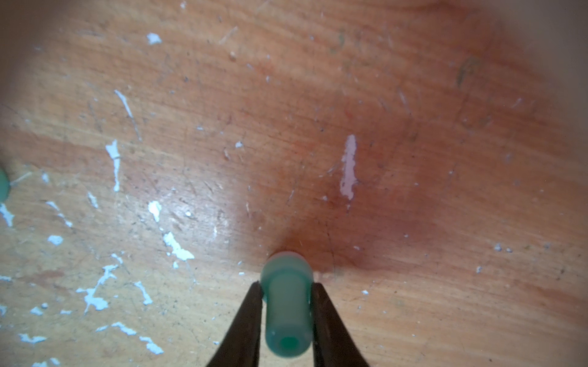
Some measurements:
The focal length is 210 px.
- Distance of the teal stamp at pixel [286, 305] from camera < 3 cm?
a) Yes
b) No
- b
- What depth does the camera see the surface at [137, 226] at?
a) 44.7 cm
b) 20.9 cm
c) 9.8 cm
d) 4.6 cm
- c
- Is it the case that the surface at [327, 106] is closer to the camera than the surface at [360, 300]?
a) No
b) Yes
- b
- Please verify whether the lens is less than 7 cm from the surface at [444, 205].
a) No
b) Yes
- a
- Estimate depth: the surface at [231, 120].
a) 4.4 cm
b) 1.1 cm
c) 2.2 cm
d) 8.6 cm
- d
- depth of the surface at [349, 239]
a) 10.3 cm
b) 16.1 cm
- a
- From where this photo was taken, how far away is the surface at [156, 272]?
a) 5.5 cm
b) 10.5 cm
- b
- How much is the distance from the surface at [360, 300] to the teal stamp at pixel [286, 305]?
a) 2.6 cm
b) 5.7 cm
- b
